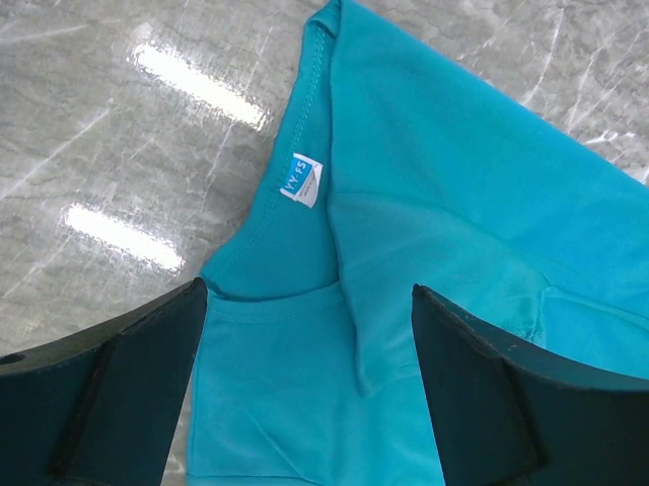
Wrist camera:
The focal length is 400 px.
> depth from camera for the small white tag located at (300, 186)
238 millimetres
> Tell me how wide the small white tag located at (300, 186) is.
19 millimetres
